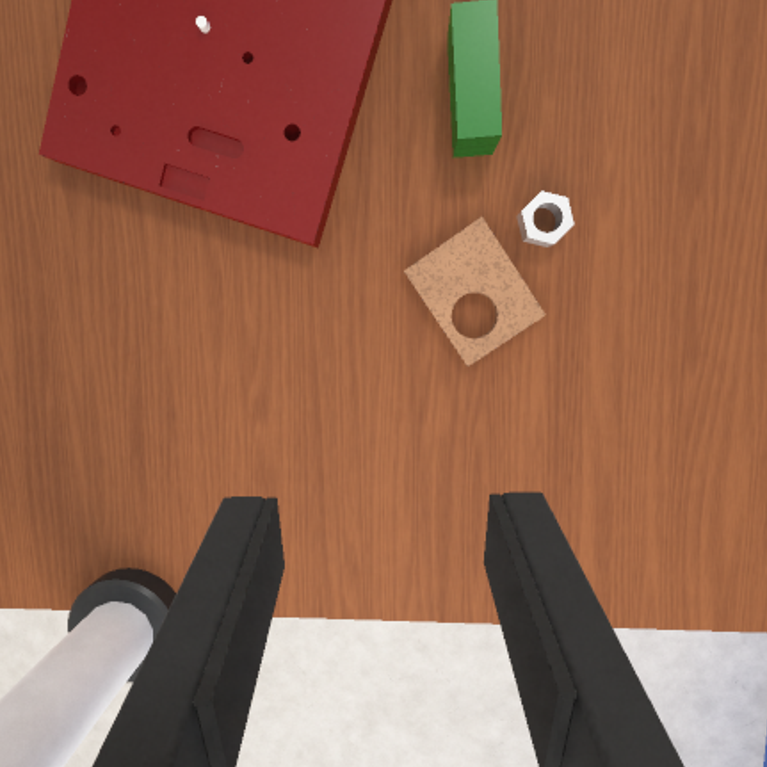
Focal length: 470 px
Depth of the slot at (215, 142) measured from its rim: 0.2 inches
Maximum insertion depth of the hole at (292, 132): 0.6 inches
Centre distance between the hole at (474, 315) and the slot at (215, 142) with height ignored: 8.6 inches
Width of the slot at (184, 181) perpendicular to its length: 0.6 inches
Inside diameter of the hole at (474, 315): 1.3 inches
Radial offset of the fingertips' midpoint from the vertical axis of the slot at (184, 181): 8.1 inches
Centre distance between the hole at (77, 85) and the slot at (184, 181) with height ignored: 3.9 inches
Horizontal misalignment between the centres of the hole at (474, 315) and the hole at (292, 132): 7.1 inches
